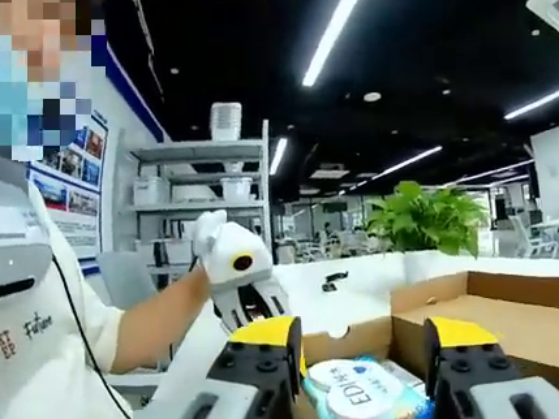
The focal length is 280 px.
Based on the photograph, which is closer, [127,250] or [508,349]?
[508,349]

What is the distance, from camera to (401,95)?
308.7 centimetres

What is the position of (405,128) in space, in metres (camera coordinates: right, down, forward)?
(2.003, -1.336, 3.970)

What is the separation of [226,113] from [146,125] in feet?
4.073

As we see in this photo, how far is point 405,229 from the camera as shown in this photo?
0.673 m

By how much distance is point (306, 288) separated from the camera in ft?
3.219

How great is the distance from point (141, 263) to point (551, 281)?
1.730m

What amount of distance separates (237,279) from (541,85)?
4.197 m

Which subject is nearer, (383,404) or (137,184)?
(383,404)

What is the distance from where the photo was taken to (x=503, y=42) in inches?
66.14

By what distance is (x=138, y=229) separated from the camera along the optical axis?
268.5cm

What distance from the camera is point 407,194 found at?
69.9 centimetres

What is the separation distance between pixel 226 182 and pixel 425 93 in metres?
2.684

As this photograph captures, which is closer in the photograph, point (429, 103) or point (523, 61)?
point (523, 61)

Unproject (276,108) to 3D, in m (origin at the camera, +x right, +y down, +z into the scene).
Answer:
(-0.080, -1.356, 3.570)

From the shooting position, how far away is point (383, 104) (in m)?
3.366

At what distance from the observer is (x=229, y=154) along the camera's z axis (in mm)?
2719

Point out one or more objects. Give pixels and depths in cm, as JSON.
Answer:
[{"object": "potted plant", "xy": [429, 220], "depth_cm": 65.5}, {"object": "wipes pack", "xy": [364, 402], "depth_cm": 18.2}]
